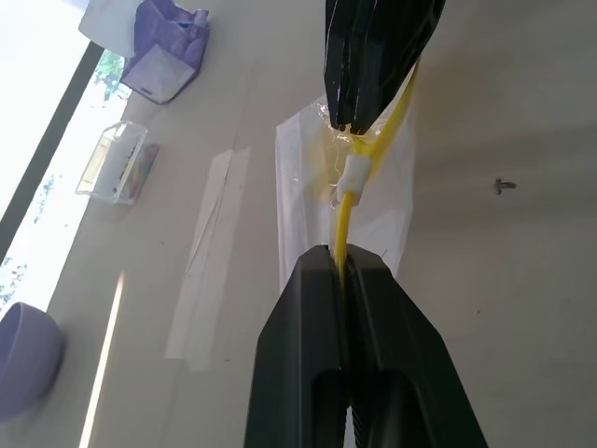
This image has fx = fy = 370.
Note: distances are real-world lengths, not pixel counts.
Euclidean pixel (373,292)–pixel (103,171): 50.4 cm.
pixel (178,67) depth estimate: 47.2 cm.
range pixel (232,364) to pixel (178,67): 40.5 cm.
range pixel (528,376) to pixel (560,163): 7.2 cm.
camera range to pixel (560,163): 12.5 cm.
closer to camera (pixel (373,292) vs pixel (103,171)): Pixel (373,292).
